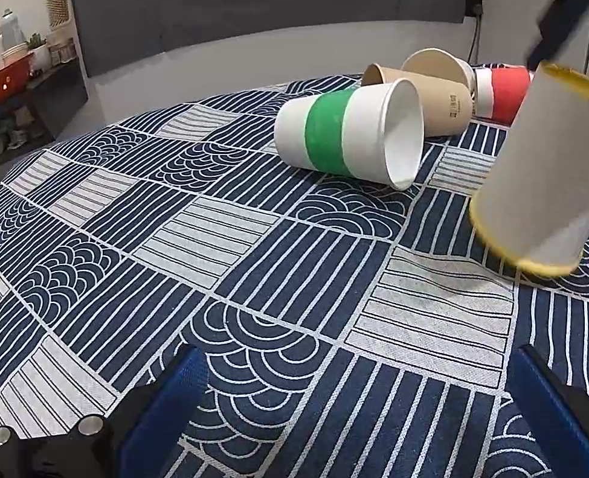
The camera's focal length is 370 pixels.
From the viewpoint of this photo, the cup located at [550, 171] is 13.3 cm away.
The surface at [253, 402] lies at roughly 14.6 cm from the camera.
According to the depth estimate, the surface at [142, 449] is 7.3 cm from the camera.
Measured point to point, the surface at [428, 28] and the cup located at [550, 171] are 109.8 cm apart.
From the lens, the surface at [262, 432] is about 13.4 cm away.
